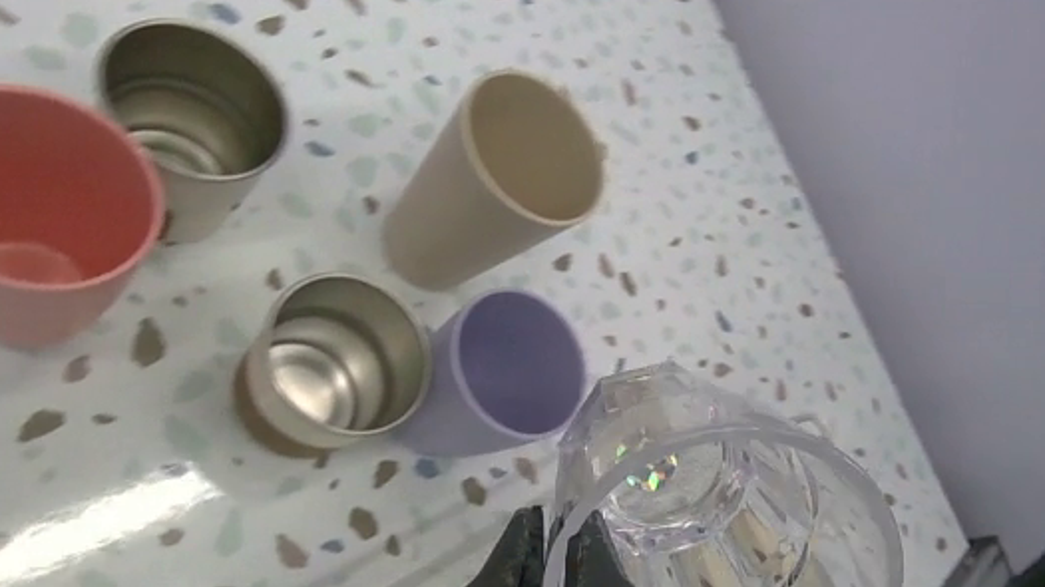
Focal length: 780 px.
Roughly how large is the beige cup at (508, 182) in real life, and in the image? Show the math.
True size ≈ 13.6 cm
Opposite edges: (440, 289), (564, 97)
Size in the image = √((564 - 440)² + (289 - 97)²) = 229 px
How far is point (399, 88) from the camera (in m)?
0.510
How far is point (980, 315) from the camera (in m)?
0.762
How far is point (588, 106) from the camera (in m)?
0.622
